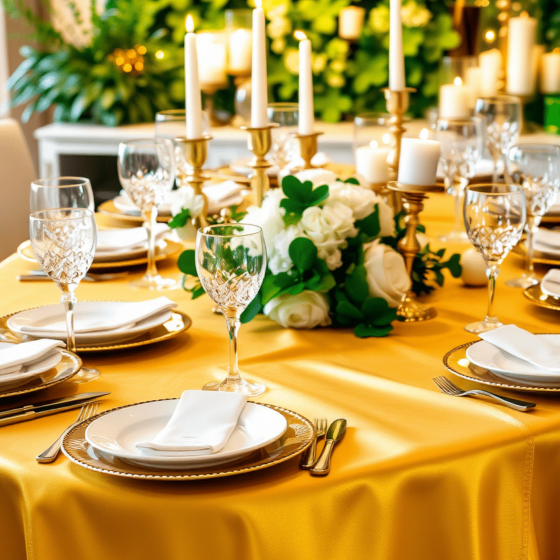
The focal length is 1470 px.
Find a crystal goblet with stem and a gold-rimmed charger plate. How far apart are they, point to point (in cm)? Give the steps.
Crystal goblet with stem: pixel (231, 285), depth ≈ 206.4 cm
Gold-rimmed charger plate: pixel (239, 466), depth ≈ 186.1 cm
Gap in the image plane ≈ 23.9 cm
Depth gap = 206.4 - 186.1 = 20.3 cm
Straight-line distance = √(gap in the image plane² + depth gap²) = √(23.9² + 20.3²) = 31.4 cm
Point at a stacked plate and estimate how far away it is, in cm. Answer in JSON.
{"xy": [154, 420], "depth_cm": 197.3}
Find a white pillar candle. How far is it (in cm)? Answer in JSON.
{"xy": [258, 68], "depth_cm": 244.9}
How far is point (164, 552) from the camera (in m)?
1.841
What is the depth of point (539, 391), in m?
2.087
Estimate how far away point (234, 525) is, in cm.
182.5
